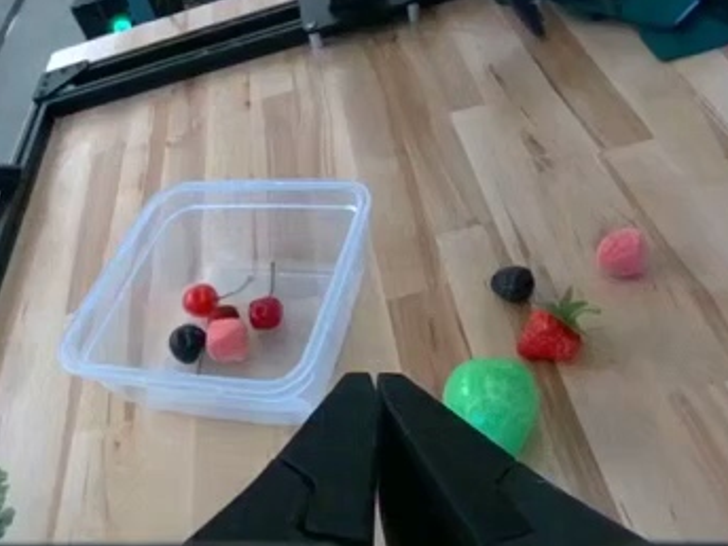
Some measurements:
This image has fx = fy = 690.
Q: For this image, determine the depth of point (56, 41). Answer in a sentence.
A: The z-distance from the camera to point (56, 41) is 317.6 centimetres.
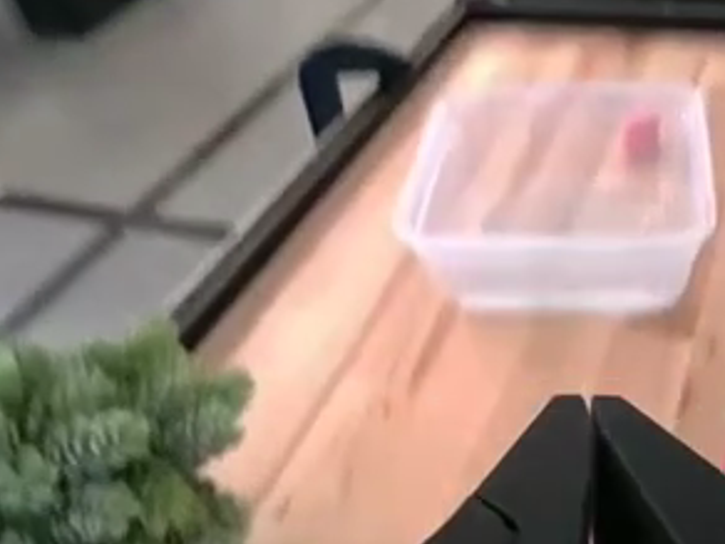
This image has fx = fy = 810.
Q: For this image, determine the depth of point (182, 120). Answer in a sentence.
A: The z-distance from the camera to point (182, 120) is 271.7 centimetres.
